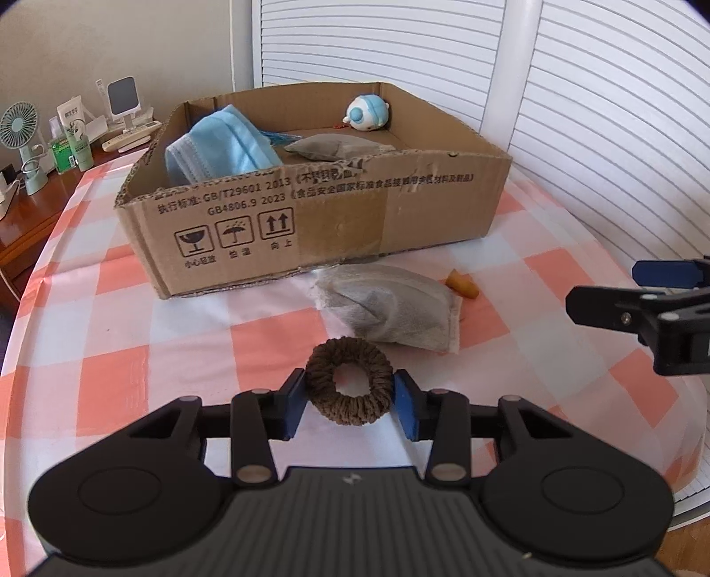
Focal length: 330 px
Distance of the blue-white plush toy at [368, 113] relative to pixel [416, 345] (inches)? 11.4 in
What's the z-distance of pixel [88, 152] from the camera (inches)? 17.6 in
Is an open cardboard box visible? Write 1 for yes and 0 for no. 1
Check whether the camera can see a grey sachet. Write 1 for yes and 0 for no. 1
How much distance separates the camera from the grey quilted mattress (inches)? This image doesn't seem to have a grey quilted mattress in it.
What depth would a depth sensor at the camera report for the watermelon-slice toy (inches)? I can't see the watermelon-slice toy here.
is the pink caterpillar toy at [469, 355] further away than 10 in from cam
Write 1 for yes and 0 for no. This photo doesn't show any pink caterpillar toy.
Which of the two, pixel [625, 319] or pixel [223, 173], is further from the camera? Pixel [223, 173]
